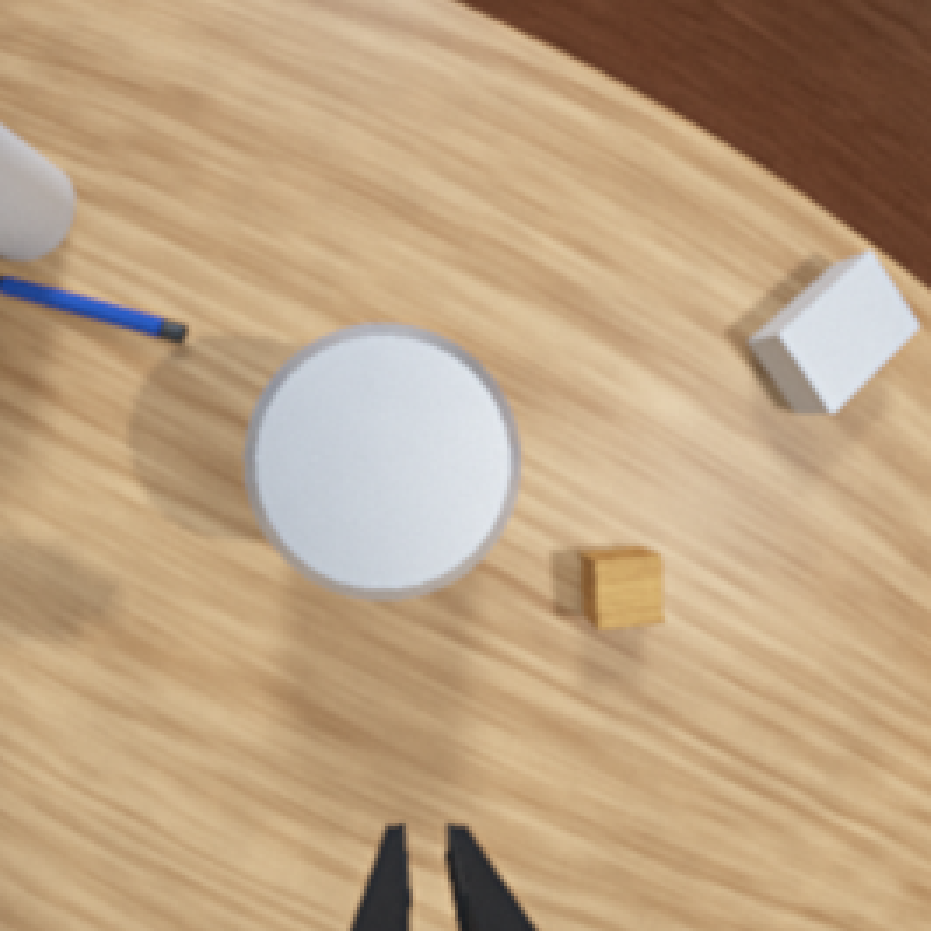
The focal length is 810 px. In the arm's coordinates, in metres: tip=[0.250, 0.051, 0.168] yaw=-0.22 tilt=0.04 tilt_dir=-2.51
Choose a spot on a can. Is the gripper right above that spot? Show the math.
Can: at (383, 460)
Spot straight below the gripper: (405, 604)
Offset right in the picture ≈ -0.009 m
Offset up in the picture ≈ 0.060 m
Picture right, in the arm's axes = (cos(yaw), sin(yaw)) = (cos(-0.22), sin(-0.22)) = (0.976, -0.218)
Picture up, in the arm's axes = (-sin(yaw), cos(yaw)) = (0.218, 0.976)
Move = offset right × picture right + offset up × picture up = -0.009 × (0.976, -0.218) + 0.060 × (0.218, 0.976) = (0.004, 0.061) m
New position = tip + move = (0.250, 0.051) + (0.004, 0.061) = (0.254, 0.112) m
Distance to move = √(0.004² + 0.061²) = 0.061 m
Lined up (within 0.02 m)? 0.061 ≥ 0.02, so no
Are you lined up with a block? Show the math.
Block: at (621, 586)
Spot straight below the gripper: (405, 604)
Offset right in the picture ≈ 0.080 m
Offset up in the picture ≈ 0.013 m
Picture right, in the arm's axes = (cos(yaw), sin(yaw)) = (cos(-0.22), sin(-0.22)) = (0.976, -0.218)
Picture up, in the arm's axes = (-sin(yaw), cos(yaw)) = (0.218, 0.976)
Move = offset right × picture right + offset up × picture up = 0.080 × (0.976, -0.218) + 0.013 × (0.218, 0.976) = (0.081, -0.005) m
New position = tip + move = (0.250, 0.051) + (0.081, -0.005) = (0.331, 0.046) m
Distance to move = √(0.081² + (-0.005)²) = 0.081 m
Lined up (within 0.02 m)? 0.081 ≥ 0.02, so no
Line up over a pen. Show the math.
Pen: at (89, 309)
Spot straight below the gripper: (405, 604)
Offset right in the picture ≈ -0.129 m
Offset up in the picture ≈ 0.119 m
Picture right, in the arm's axes = (cos(yaw), sin(yaw)) = (cos(-0.22), sin(-0.22)) = (0.976, -0.218)
Picture up, in the arm's axes = (-sin(yaw), cos(yaw)) = (0.218, 0.976)
Move = offset right × picture right + offset up × picture up = -0.129 × (0.976, -0.218) + 0.119 × (0.218, 0.976) = (-0.100, 0.144) m
New position = tip + move = (0.250, 0.051) + (-0.100, 0.144) = (0.150, 0.195) m
Distance to move = √((-0.100)² + 0.144²) = 0.175 m
Lined up already (within 0.02 m)? 0.175 ≥ 0.02, so no
